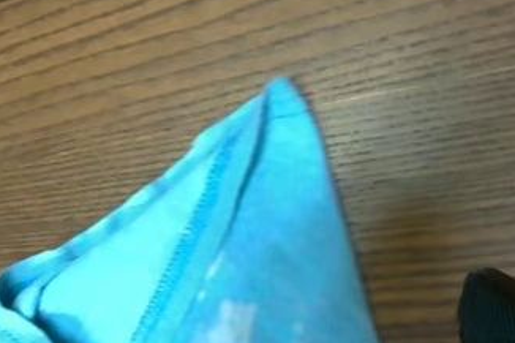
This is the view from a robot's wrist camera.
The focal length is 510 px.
My fingers need to get to the blue cloth seen at [198, 297]. Left or right, up or down, forward or back, by how much each? Roughly is fine. Left by 9 mm, down by 84 mm and forward by 83 mm.
